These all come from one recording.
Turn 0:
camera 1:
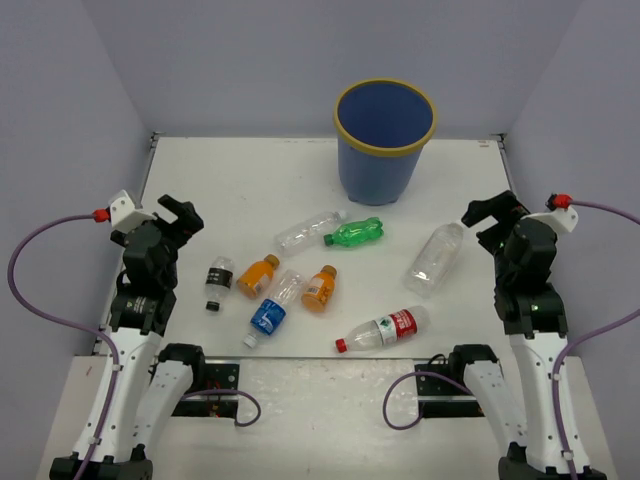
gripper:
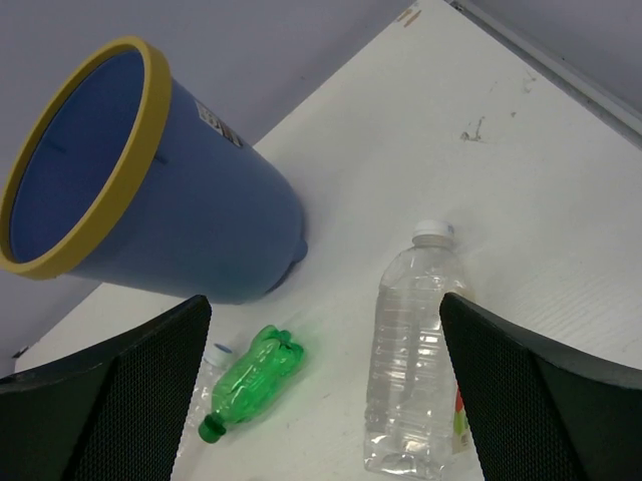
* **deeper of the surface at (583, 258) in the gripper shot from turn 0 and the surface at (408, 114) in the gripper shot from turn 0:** the surface at (408, 114) in the gripper shot from turn 0
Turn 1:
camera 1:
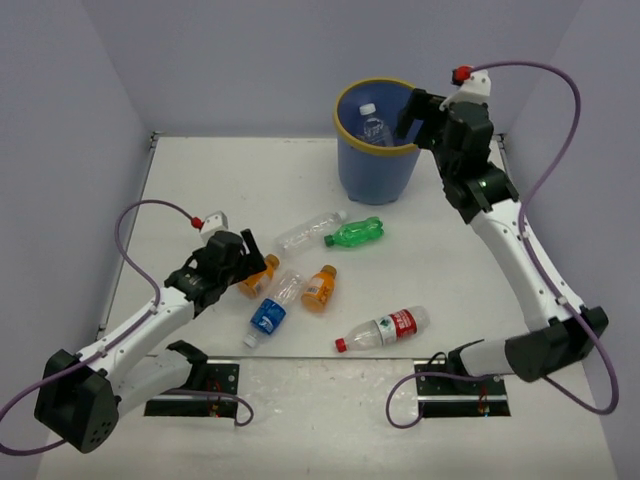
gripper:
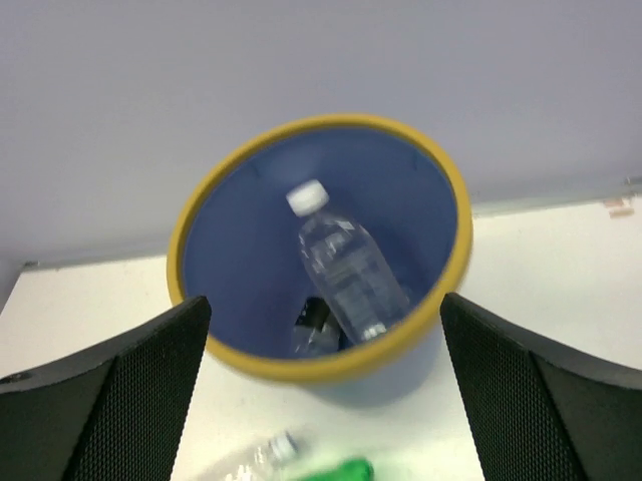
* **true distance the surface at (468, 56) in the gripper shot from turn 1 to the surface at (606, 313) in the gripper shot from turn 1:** 35.4 cm
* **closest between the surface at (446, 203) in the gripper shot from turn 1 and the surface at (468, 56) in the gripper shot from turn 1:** the surface at (446, 203) in the gripper shot from turn 1
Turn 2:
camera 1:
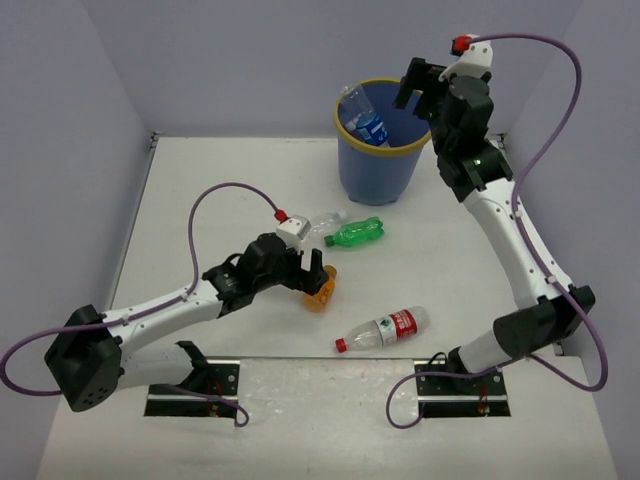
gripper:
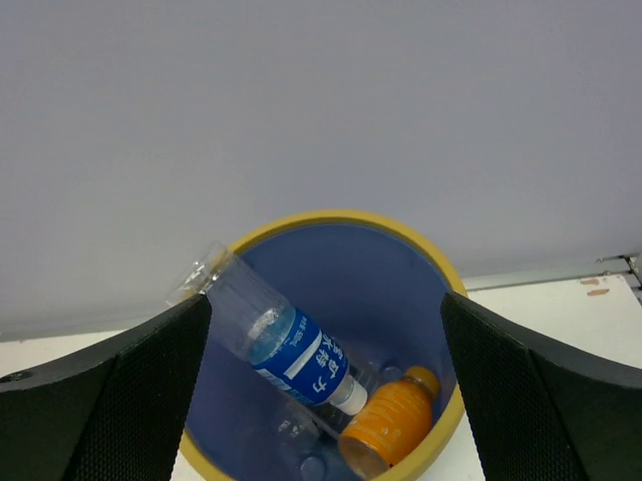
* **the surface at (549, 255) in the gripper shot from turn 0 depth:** 37.3 cm
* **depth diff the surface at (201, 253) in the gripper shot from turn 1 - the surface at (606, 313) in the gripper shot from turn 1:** -12.0 cm
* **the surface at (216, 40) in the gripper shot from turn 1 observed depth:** 42.0 cm
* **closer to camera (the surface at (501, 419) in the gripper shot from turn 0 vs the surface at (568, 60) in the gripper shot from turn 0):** the surface at (501, 419) in the gripper shot from turn 0
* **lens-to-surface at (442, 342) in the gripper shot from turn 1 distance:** 51.2 cm
